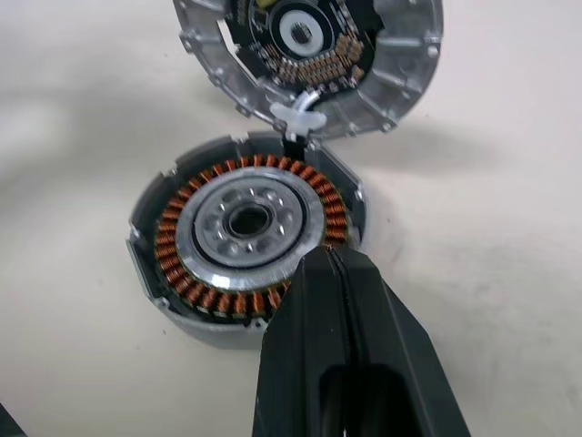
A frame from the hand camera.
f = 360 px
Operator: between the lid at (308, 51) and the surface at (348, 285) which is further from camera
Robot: lid at (308, 51)
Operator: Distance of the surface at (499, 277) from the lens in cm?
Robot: 13.2
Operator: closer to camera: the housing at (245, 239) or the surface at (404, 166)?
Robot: housing at (245, 239)
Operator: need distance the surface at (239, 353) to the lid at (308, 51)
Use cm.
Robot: 11.1
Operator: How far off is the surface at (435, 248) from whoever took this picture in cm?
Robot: 14.3
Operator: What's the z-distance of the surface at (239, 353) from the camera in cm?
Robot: 12.9
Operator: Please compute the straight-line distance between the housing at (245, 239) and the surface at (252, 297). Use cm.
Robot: 2.3
